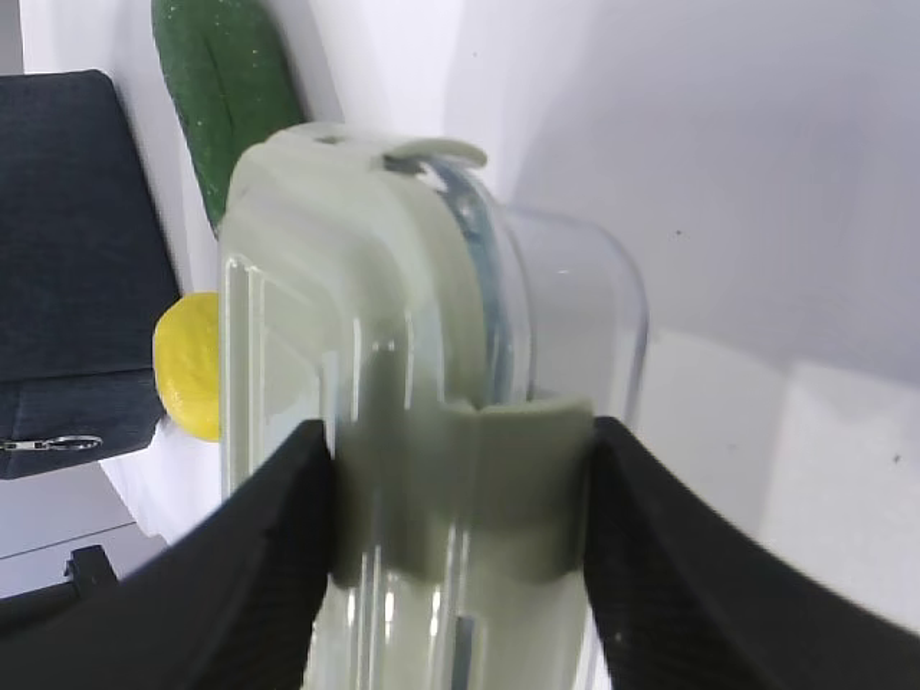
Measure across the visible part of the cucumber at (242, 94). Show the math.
True size ≈ 4.2 cm
Edges: (179, 115), (290, 80)
Size in pixels = sqrt((290 - 179)^2 + (115 - 80)^2) = 116 px
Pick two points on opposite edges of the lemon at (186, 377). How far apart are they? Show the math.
True size ≈ 5.9 cm
Edges: (185, 297), (187, 432)
Size in pixels = sqrt((187 - 185)^2 + (432 - 297)^2) = 135 px
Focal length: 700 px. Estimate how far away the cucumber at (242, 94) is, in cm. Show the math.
Depth = focal length * true size / size in pixels = 700 * 4.2 / 116 = 25.3 cm
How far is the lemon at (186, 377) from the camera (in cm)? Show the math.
Depth = focal length * true size / size in pixels = 700 * 5.9 / 135 = 30.6 cm
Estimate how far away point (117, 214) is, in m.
0.416
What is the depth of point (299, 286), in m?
0.116
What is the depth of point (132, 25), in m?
0.442
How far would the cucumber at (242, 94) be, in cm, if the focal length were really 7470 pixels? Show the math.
Depth = focal length * true size / size in pixels = 7470 * 4.2 / 116 = 270.5 cm
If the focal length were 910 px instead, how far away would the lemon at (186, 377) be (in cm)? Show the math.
Depth = focal length * true size / size in pixels = 910 * 5.9 / 135 = 39.8 cm
